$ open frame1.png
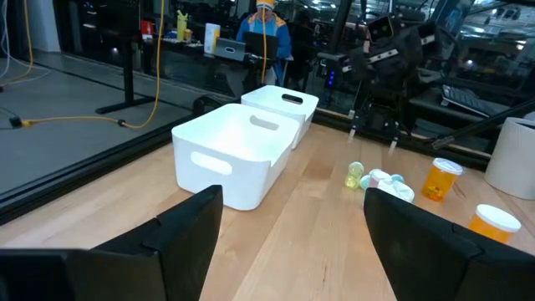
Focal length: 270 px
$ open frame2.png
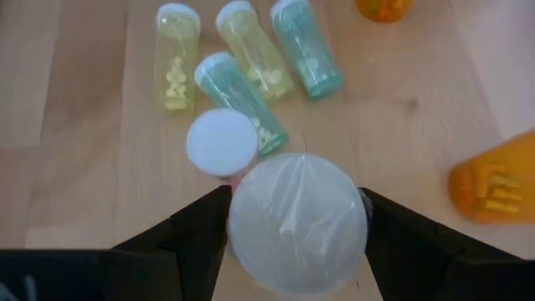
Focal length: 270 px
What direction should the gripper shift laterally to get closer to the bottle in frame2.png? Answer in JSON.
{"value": "left"}

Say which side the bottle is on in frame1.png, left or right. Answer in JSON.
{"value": "right"}

